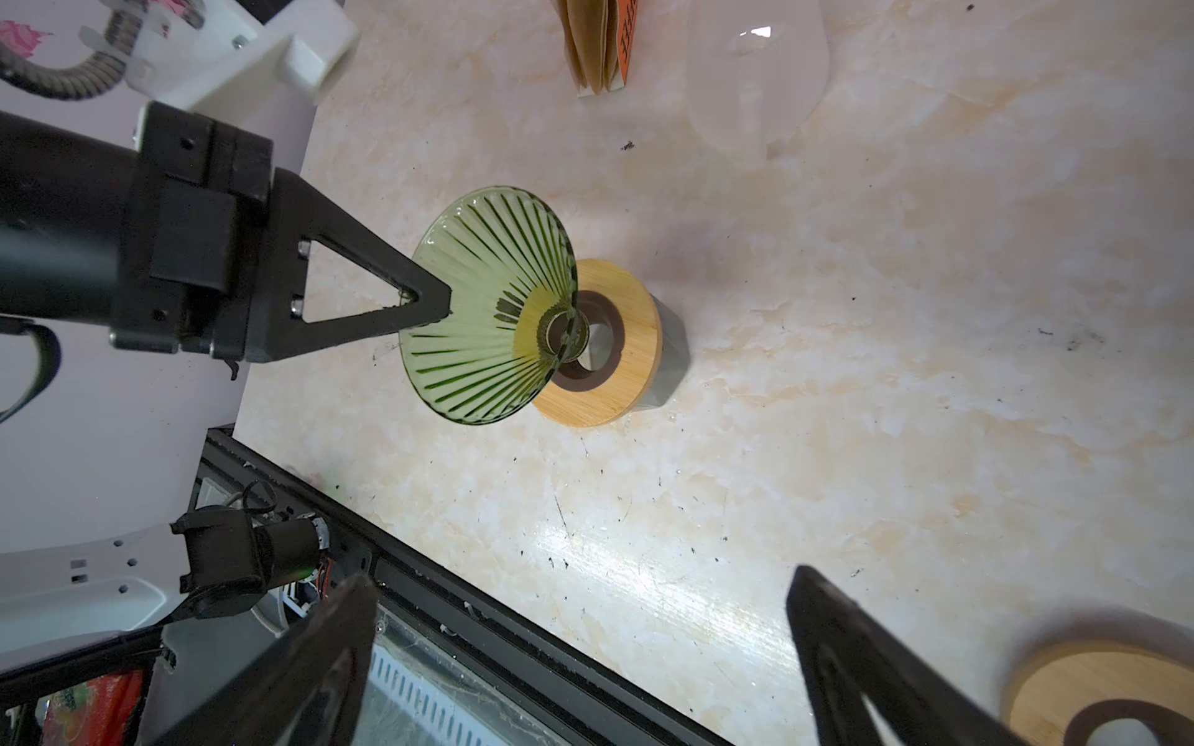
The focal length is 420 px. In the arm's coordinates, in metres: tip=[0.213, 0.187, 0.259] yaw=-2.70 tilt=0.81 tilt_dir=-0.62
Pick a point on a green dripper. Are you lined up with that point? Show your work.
Green dripper: pixel (477, 361)
Spot straight below the gripper: (728, 494)
Gap right in the picture: about -0.094 m
Gap up in the picture: about 0.072 m
Picture right, in the arm's axes = (cos(yaw), sin(yaw)) = (cos(-2.70), sin(-2.70)) = (-0.904, -0.427)
Picture up, in the arm's axes = (-sin(yaw), cos(yaw)) = (0.427, -0.904)
Move = gap right * picture right + gap up * picture up = -0.094 * (-0.904, -0.427) + 0.072 * (0.427, -0.904) = (0.116, -0.025) m
Target = tip + move = (0.213, 0.187) + (0.116, -0.025) = (0.329, 0.162) m
Distance to move = sqrt(0.116^2 + (-0.025)^2) = 0.119 m
Lined up (within 0.02 m)? 0.119 >= 0.02, so no
